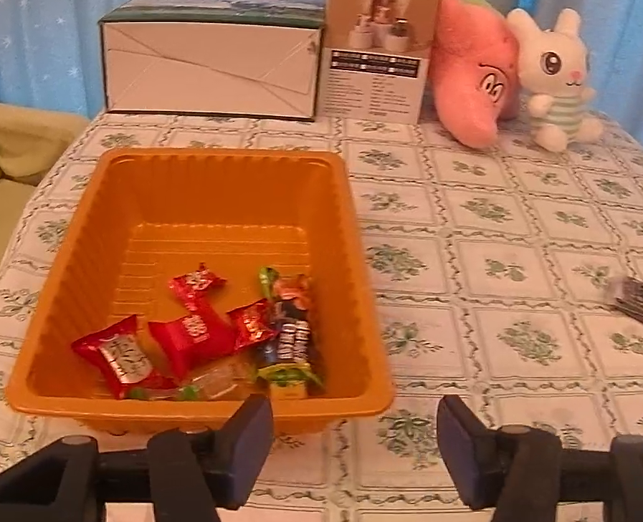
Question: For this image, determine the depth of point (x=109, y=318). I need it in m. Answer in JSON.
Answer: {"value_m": 0.382}

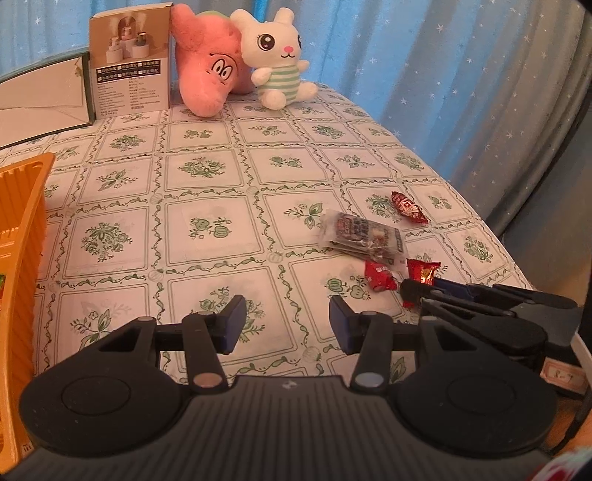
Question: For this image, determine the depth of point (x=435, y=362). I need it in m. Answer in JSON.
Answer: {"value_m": 0.061}

